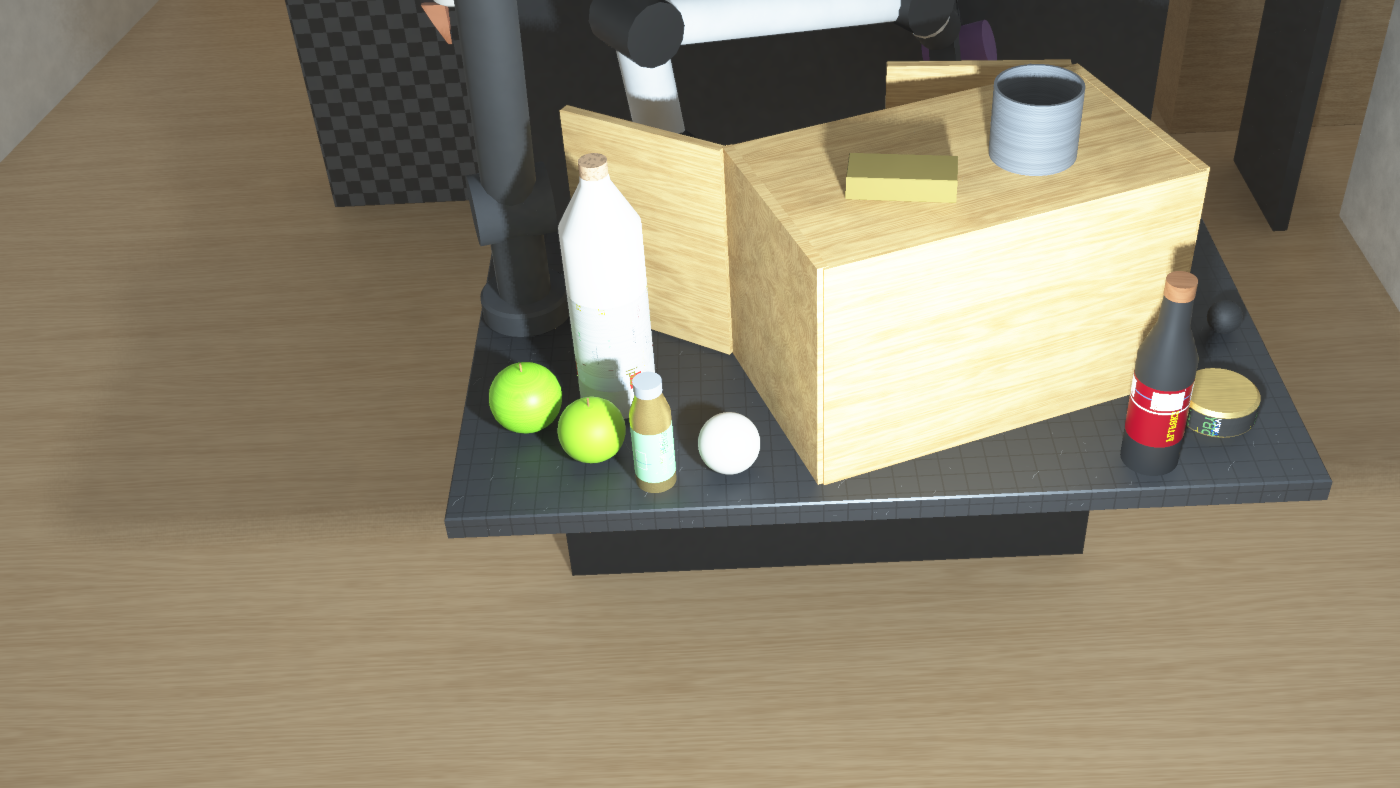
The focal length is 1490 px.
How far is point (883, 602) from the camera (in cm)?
270.2
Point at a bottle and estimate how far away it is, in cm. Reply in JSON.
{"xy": [1162, 383], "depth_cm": 149.5}
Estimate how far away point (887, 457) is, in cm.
159.7
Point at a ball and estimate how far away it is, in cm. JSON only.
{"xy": [729, 443], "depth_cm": 156.4}
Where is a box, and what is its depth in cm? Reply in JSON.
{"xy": [902, 177], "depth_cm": 148.3}
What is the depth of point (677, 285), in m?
1.745
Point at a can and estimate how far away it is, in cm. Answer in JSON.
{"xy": [1222, 403], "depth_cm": 160.3}
